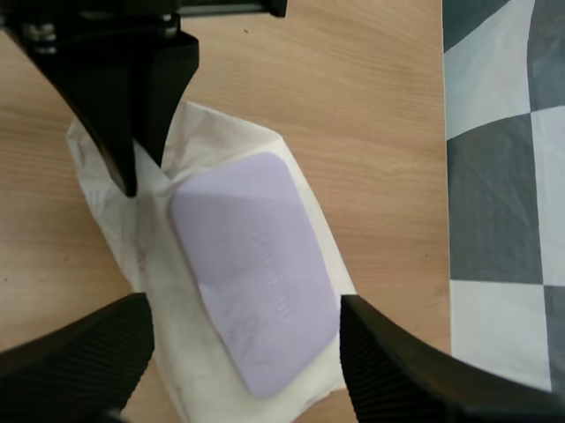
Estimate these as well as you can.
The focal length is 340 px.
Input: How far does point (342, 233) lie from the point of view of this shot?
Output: Approximately 0.288m.
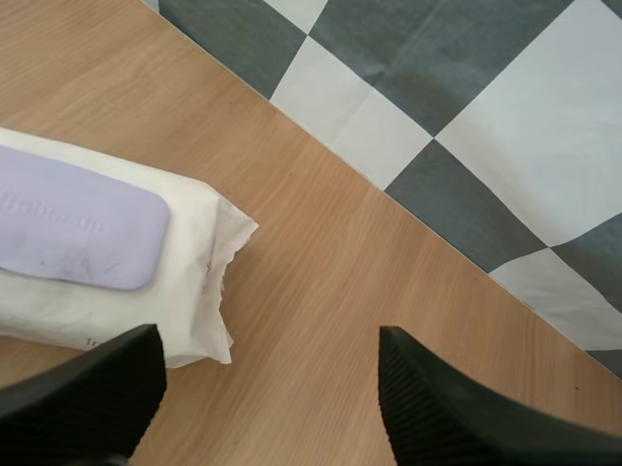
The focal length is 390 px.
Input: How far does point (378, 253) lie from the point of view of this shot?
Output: Approximately 0.387m.
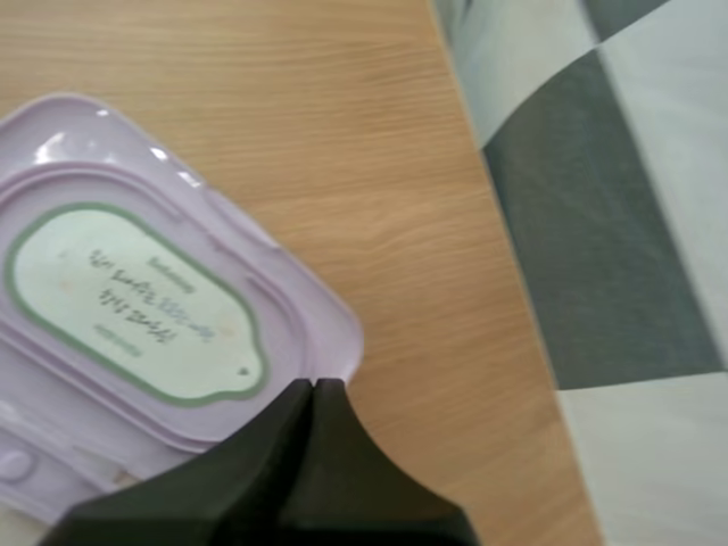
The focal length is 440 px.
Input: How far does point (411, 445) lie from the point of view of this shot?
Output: Approximately 0.199m.
